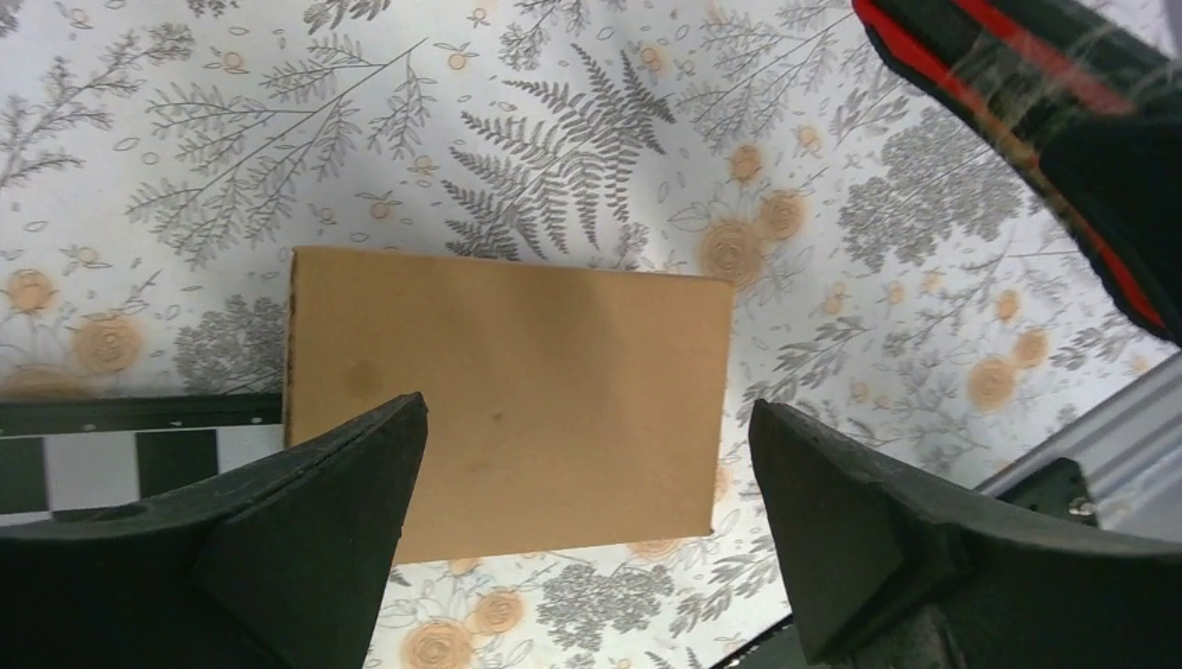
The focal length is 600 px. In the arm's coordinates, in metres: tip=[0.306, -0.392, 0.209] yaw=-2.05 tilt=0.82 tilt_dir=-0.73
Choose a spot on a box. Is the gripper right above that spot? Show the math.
Box: pixel (563, 361)
Going straight down, the gripper lands at: (527, 369)
Gap right in the picture ≈ 0.016 m
Gap up in the picture ≈ 0.002 m
Picture right, in the arm's axes = (cos(yaw), sin(yaw)) = (cos(-2.05), sin(-2.05)) = (-0.461, -0.887)
Picture up, in the arm's axes = (-sin(yaw), cos(yaw)) = (0.887, -0.461)
Move = gap right * picture right + gap up * picture up = 0.016 * (-0.461, -0.887) + 0.002 * (0.887, -0.461) = (-0.006, -0.015) m
Target = tip + move = (0.306, -0.392) + (-0.006, -0.015) = (0.300, -0.407) m
Distance to move = sqrt((-0.006)^2 + (-0.015)^2) = 0.016 m
Lined up (within 0.02 m)? 0.016 < 0.02, so yes
